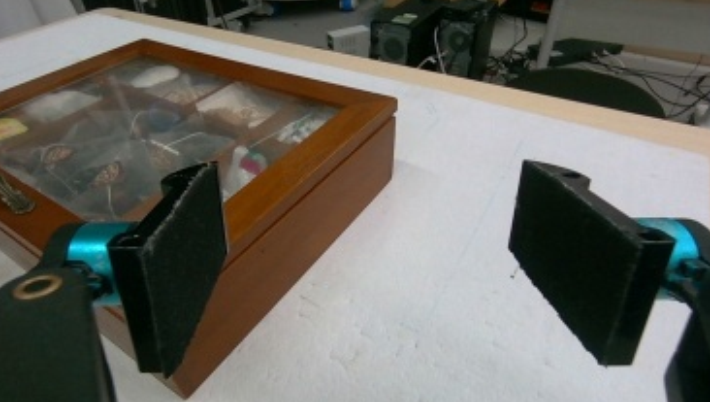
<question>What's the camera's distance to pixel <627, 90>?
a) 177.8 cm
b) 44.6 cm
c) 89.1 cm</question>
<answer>c</answer>
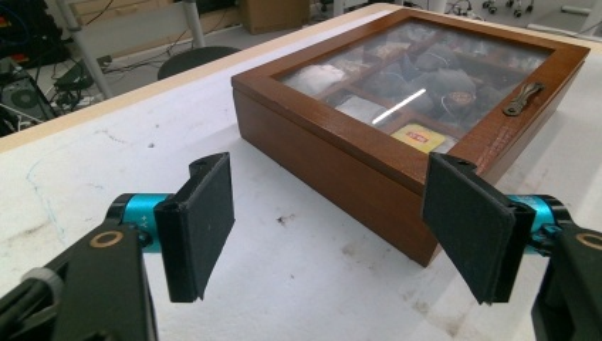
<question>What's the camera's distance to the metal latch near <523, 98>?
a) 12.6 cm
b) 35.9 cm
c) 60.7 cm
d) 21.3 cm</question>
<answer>d</answer>
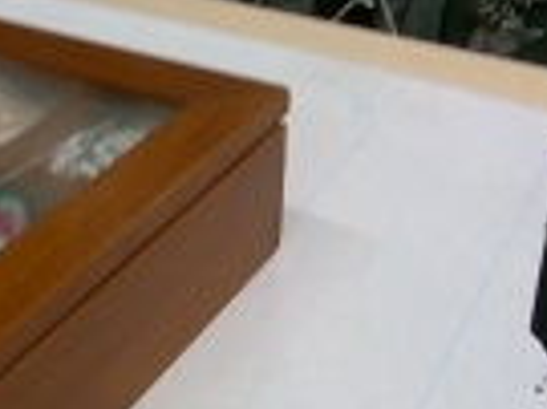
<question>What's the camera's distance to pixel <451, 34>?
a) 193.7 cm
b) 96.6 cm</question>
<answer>a</answer>
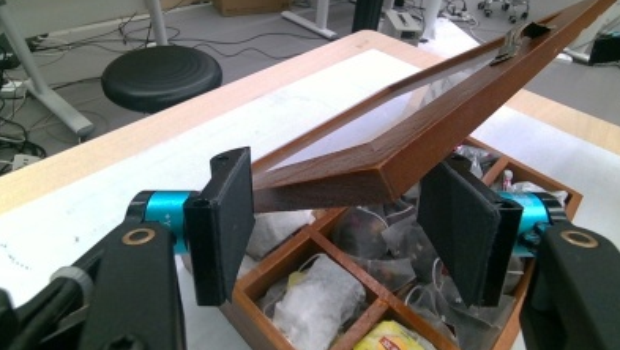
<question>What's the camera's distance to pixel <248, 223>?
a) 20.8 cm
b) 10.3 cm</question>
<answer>b</answer>
